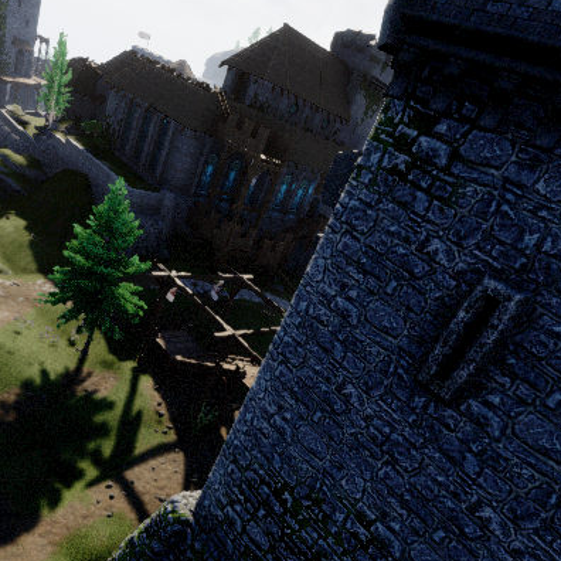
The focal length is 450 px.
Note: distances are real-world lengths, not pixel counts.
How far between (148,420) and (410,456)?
1827 cm

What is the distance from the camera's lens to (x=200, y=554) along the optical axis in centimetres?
1300

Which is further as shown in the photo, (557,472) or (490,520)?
(490,520)

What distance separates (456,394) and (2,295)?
104 feet

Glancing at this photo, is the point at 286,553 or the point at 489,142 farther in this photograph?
the point at 286,553

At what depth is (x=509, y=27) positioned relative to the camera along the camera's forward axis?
316 inches

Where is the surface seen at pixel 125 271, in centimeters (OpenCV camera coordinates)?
(-893, -44, 2552)

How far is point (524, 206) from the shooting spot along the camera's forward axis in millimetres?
8173

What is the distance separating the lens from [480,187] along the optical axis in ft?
28.3

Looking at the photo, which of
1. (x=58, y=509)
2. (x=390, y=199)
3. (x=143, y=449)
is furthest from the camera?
(x=143, y=449)

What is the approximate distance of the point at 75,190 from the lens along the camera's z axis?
4247 cm

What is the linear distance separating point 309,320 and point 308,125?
4730 cm

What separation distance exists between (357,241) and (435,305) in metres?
2.21

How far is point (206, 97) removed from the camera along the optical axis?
41493mm

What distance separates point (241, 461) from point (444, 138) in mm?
9395

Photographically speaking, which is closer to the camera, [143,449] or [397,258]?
[397,258]

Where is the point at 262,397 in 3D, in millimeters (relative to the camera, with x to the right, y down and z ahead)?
(-507, 3176, 11894)

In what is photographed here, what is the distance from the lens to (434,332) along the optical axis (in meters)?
9.04

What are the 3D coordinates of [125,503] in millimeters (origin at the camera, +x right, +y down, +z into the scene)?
(-6999, 10042, 18914)

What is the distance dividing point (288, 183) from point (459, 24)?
147 feet

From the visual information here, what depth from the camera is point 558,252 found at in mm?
7812

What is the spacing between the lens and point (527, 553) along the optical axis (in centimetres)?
780

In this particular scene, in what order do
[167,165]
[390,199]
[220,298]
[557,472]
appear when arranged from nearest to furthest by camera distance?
[557,472], [390,199], [220,298], [167,165]
